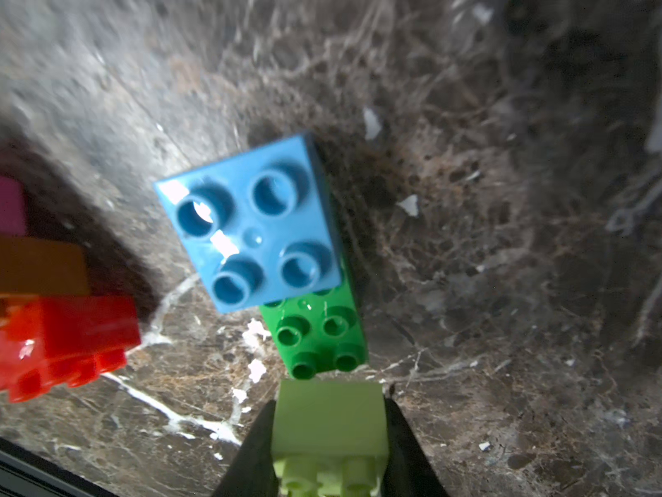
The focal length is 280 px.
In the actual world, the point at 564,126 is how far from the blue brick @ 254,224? About 3.8 in
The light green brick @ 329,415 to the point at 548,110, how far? About 4.2 in
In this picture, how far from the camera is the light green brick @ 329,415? About 3.1 in
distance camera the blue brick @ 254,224 About 2.3 in
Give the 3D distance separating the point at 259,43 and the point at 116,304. About 3.9 in
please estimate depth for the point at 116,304 About 4.1 in
